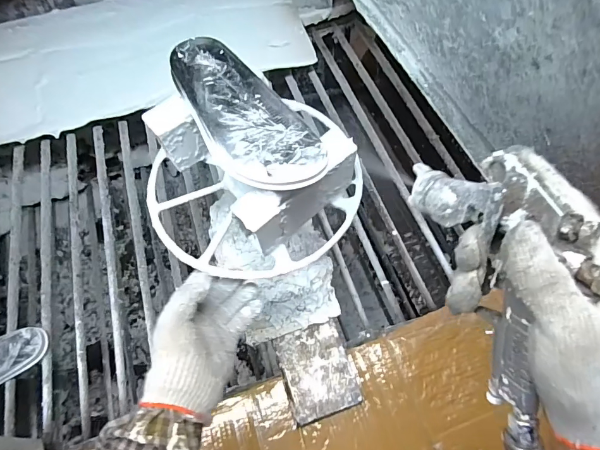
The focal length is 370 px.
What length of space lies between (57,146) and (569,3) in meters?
1.162

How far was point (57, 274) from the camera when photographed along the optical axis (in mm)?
1233

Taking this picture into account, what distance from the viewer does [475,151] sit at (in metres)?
0.649

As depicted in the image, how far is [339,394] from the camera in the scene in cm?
57.8

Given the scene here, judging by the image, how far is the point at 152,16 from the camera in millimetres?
1023

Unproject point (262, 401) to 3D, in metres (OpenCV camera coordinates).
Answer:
(-0.060, 0.285, 0.597)

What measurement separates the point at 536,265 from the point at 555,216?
0.104 ft

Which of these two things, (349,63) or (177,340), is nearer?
(177,340)

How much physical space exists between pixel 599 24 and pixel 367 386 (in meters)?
0.566

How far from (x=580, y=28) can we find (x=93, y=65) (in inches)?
40.72

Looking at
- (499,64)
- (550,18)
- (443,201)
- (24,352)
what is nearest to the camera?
(443,201)

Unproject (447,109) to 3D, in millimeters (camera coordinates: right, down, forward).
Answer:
(278, -218, 693)

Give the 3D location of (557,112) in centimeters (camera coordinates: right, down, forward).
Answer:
(33.6, -14.6, 48.2)

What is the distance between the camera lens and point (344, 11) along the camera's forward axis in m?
1.079

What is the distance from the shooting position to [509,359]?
0.798 feet

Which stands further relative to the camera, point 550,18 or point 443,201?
point 550,18

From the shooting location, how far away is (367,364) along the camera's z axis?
618 millimetres

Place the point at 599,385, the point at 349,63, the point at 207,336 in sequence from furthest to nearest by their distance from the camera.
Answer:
1. the point at 349,63
2. the point at 207,336
3. the point at 599,385

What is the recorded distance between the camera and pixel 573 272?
199 millimetres

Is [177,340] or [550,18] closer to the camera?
[177,340]

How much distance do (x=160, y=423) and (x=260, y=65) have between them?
0.837 meters

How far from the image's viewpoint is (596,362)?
0.186 m

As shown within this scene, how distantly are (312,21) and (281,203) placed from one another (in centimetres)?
90.3
